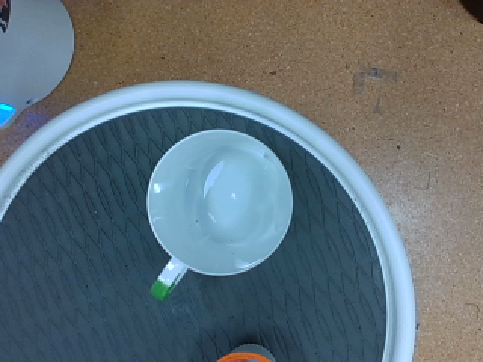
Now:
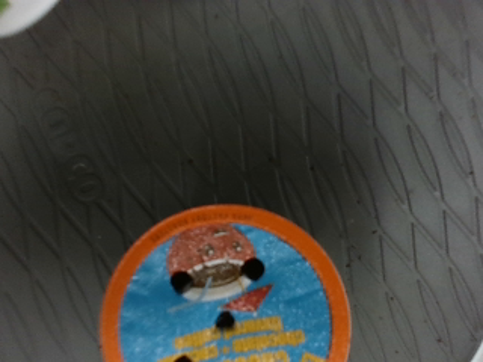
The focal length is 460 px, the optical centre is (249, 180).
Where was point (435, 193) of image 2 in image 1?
[343, 337]
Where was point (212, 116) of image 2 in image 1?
[242, 297]
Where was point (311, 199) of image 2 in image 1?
[287, 337]
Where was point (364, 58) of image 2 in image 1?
[310, 273]
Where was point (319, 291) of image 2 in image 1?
out of view
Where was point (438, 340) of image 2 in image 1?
out of view
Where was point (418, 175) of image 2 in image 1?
[336, 328]
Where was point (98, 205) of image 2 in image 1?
[191, 336]
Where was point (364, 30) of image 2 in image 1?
[310, 261]
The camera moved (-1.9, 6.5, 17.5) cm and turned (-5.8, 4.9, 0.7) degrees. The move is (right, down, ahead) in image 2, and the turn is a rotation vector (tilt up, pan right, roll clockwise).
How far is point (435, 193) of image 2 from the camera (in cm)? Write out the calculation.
In image 1: (343, 337)
Lens distortion: small
Without the rotation = (343, 337) rotated by (5.8, -4.9, -0.7) degrees = (302, 284)
Shift in x = 302 − 435 = -133 px
Pixels from centre = 302 − 249 = 53 px
Depth = (focal length × move right − pixels from centre × move ahead) / shift = (460 × (-1.9) − 53 × 17.5) / (-133) = (-874 − 927.5) / (-133) = -1801.5 / (-133) = 13.5 cm
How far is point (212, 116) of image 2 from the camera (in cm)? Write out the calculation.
In image 1: (242, 297)
Lens distortion: small
Without the rotation = (242, 297) rotated by (5.8, -4.9, -0.7) degrees = (204, 249)
Shift in y = 249 − 116 = 133 px
Pixels from centre = 249 − 180 = 69 px
Depth = (focal length × move down − pixels from centre × move ahead) / shift = (460 × 6.5 − 69 × 17.5) / 133 = (2990 − 1207.5) / 133 = 1782.5 / 133 = 13.4 cm
